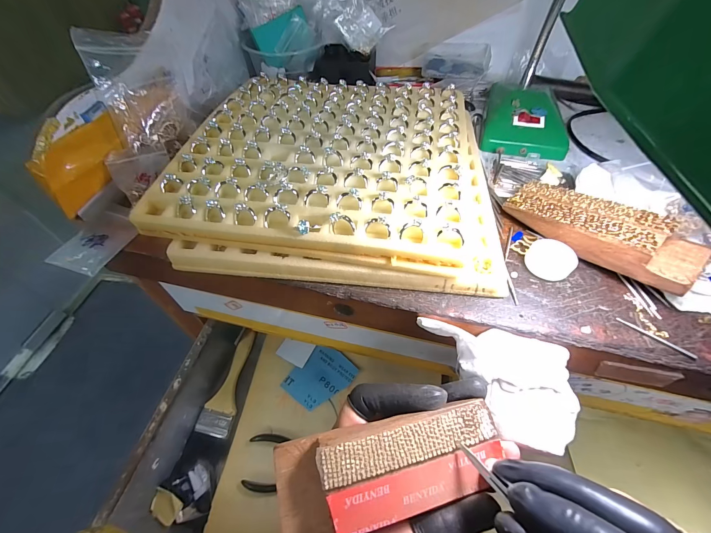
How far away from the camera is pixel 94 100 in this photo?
0.257 m

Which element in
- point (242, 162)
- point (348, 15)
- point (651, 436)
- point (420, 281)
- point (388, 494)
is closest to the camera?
point (388, 494)

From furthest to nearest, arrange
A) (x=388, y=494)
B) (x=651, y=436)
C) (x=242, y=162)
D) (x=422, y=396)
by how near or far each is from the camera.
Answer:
(x=651, y=436)
(x=242, y=162)
(x=422, y=396)
(x=388, y=494)

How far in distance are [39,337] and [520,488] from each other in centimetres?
171.3

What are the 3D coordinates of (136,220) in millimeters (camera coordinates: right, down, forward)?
(-171, -36, 233)

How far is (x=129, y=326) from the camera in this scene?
1.237 meters

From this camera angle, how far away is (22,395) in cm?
107.2

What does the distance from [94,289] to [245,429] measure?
136.4 centimetres

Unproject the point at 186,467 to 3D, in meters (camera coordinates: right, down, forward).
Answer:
(-0.218, 0.260, 0.385)

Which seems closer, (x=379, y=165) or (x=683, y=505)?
(x=379, y=165)

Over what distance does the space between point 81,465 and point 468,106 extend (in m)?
1.598

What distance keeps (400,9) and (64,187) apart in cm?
44.2

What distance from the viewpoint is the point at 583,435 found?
0.351 metres

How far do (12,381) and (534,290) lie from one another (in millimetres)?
1692

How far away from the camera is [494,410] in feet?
0.625

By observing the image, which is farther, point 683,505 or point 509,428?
point 683,505

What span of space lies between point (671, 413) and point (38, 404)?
1.679 meters

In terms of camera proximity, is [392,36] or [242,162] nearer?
[242,162]

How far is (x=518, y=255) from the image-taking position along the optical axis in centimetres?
24.5

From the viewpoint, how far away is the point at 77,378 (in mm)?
1122

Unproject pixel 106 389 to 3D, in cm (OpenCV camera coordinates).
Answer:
(-95.5, 47.0, 114.5)

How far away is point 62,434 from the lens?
3.451ft

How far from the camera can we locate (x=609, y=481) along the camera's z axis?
0.324 metres
